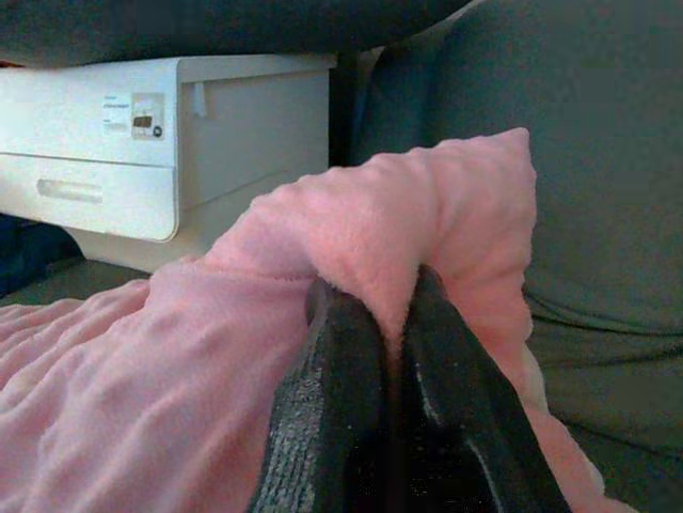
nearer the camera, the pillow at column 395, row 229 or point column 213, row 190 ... the pillow at column 395, row 229
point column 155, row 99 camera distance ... 42.9cm
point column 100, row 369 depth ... 10.4cm
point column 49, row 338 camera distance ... 14.8cm
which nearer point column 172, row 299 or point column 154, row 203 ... point column 172, row 299
